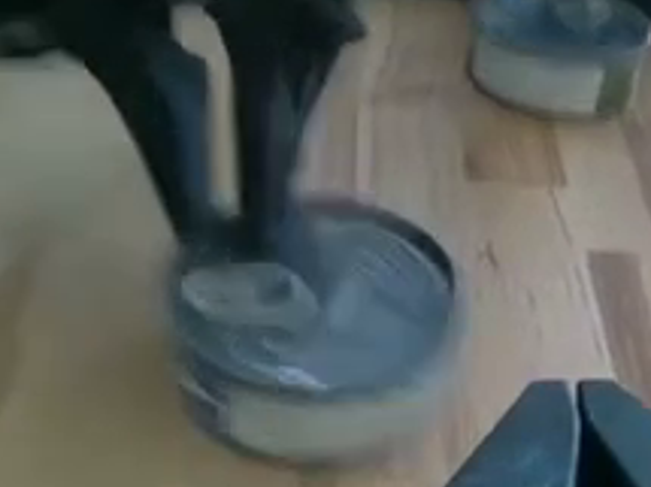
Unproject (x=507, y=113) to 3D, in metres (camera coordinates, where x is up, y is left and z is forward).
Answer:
(0.060, -0.084, 0.443)

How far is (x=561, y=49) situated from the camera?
0.429 m

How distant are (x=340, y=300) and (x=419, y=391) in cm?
3.6

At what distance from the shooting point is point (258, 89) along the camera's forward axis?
29.3 cm

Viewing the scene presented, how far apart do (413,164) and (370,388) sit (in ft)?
0.509

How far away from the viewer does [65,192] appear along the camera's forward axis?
1.221 ft

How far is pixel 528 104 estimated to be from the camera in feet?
1.446

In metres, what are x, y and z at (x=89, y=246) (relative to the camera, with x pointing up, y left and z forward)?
(-0.001, 0.077, 0.349)

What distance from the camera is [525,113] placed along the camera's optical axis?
1.458ft

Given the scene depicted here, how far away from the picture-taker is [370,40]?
1.606ft

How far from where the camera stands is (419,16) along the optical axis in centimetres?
51.7

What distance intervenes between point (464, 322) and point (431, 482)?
0.230 ft

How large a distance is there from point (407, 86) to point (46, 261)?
190mm

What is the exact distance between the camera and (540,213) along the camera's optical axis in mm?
380

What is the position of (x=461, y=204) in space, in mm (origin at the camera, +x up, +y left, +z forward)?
(15, -55, 383)

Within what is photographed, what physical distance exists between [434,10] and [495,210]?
0.180 m

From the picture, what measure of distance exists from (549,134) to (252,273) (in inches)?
7.44

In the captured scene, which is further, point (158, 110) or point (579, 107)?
point (579, 107)

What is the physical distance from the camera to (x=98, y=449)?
28.0 cm
